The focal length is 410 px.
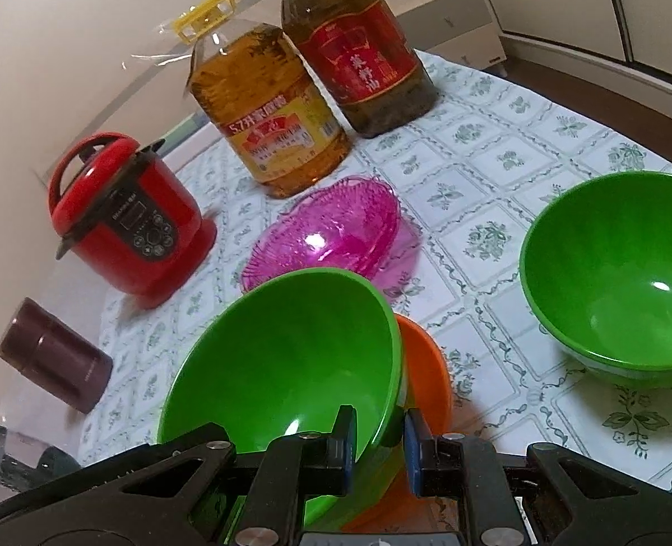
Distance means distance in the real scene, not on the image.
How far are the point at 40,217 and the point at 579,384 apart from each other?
217.1 centimetres

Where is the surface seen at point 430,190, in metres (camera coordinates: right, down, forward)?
(0.105, -0.094, 0.458)

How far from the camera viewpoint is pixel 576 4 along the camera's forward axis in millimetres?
1130

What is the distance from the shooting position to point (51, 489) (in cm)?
10.2

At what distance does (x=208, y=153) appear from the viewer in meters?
1.118

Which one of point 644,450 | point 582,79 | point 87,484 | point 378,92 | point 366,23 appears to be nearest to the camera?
point 87,484

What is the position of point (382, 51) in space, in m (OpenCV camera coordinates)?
(0.061, -0.332, 0.558)

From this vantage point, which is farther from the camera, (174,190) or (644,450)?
(174,190)

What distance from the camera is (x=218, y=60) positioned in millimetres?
531

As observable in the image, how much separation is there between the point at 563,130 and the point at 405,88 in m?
0.267

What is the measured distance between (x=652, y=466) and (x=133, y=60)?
2.094 m

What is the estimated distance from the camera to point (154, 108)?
170.6 cm

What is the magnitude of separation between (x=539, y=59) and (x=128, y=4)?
188.0 cm

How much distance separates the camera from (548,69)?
154.8cm

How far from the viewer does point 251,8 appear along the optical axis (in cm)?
155.5

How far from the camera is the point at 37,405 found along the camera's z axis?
755mm

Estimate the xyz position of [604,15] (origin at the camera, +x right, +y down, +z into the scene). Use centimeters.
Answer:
(89.4, -94.5, 103.6)

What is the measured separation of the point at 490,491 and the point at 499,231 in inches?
12.83

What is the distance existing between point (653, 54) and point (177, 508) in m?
1.587

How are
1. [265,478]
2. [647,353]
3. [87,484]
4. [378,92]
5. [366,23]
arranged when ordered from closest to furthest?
[265,478], [87,484], [647,353], [366,23], [378,92]

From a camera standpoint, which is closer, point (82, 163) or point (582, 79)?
point (82, 163)

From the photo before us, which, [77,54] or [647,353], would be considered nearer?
[647,353]

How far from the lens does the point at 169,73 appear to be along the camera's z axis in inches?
64.66
